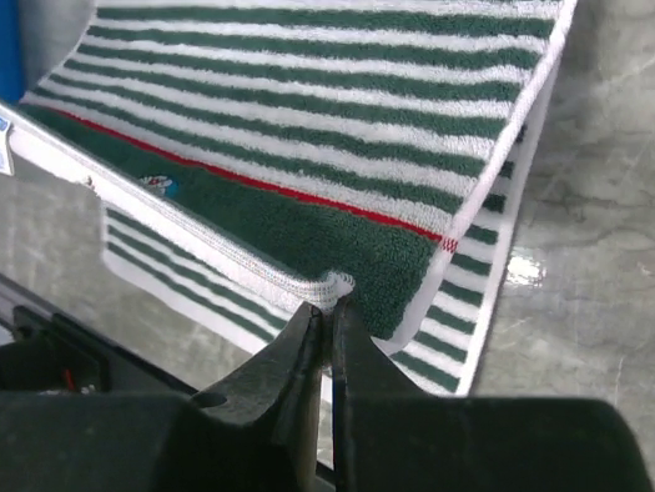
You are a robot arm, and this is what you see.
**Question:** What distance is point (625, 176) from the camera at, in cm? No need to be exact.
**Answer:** I'd say 19 cm.

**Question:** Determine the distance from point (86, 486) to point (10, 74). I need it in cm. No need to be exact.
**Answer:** Somewhere around 57 cm.

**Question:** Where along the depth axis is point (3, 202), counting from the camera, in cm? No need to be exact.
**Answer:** Roughly 59 cm from the viewpoint.

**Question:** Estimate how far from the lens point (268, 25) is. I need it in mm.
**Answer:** Around 282 mm.

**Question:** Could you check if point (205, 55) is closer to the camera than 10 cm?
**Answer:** No

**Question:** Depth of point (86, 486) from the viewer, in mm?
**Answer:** It's roughly 31 mm from the lens.

